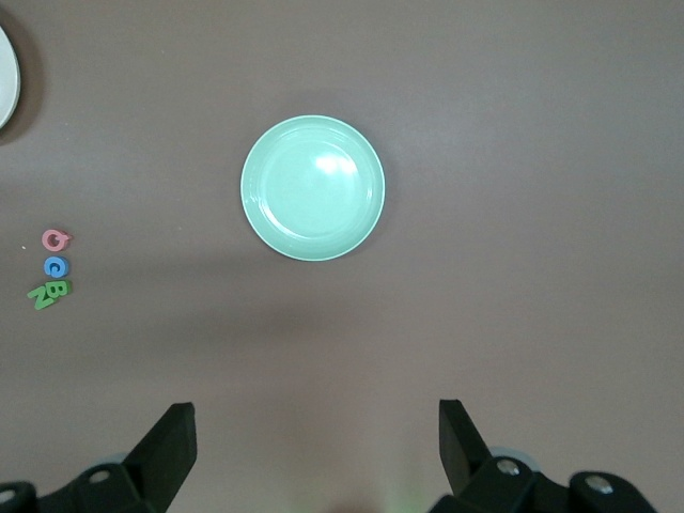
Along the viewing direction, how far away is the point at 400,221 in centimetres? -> 59.9 centimeters
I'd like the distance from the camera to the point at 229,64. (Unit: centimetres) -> 56.5 centimeters
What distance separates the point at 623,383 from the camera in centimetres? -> 63.7 centimeters
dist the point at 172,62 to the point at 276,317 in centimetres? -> 38.8 centimeters
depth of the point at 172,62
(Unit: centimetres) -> 56.4 centimeters
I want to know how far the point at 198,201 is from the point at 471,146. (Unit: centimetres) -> 39.7 centimeters
